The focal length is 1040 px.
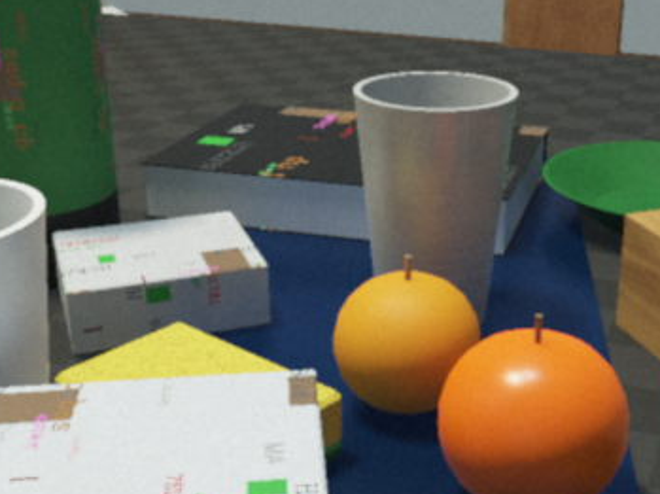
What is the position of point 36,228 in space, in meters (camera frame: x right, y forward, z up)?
(-0.086, 0.317, 0.006)

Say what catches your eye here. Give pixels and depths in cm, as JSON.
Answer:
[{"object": "cup", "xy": [435, 173], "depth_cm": 44.5}, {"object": "box", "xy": [159, 279], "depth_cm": 47.9}]

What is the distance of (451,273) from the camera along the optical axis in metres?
0.469

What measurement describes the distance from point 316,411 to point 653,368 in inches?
8.94

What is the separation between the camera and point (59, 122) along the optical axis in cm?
52.6

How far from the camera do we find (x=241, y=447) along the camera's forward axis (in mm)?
269

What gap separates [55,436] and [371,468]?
145 millimetres

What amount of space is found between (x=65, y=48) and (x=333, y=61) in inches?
22.58

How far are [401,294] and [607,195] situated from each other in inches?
11.69

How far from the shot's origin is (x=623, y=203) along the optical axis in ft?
2.103

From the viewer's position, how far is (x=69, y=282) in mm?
477

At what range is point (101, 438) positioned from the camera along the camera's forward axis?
10.86 inches

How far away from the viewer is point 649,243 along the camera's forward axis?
1.505 ft

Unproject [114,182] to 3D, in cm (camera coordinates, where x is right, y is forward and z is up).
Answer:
(-11.5, 57.2, 3.5)

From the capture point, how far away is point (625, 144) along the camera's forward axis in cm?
69.1
